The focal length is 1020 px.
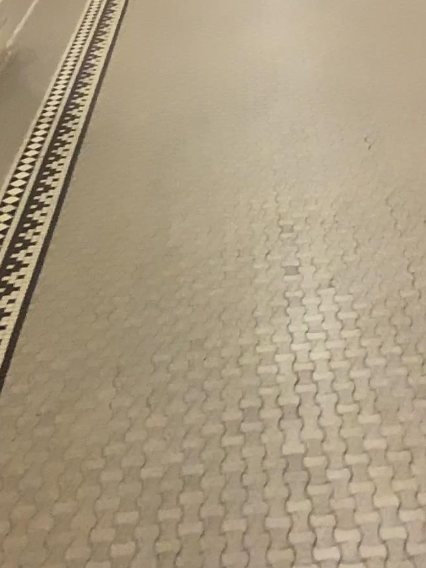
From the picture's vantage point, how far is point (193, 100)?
12.3ft

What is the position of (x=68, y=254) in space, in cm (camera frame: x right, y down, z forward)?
(-40, -8, 280)

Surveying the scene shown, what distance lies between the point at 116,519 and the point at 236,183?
4.70 ft

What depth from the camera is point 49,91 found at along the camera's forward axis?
3993 mm

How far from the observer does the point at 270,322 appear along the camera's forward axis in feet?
7.92

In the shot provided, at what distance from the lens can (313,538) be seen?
5.92ft

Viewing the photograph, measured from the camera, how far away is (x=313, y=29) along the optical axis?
4423 mm

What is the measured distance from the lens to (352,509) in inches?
73.2

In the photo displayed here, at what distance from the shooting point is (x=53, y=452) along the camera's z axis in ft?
6.85

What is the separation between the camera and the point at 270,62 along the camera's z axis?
4.07m

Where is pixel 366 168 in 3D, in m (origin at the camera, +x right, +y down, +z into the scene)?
(0.47, -0.35, 3.11)

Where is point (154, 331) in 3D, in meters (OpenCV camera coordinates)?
(-0.14, 0.11, 2.43)

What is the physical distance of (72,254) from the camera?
9.17ft
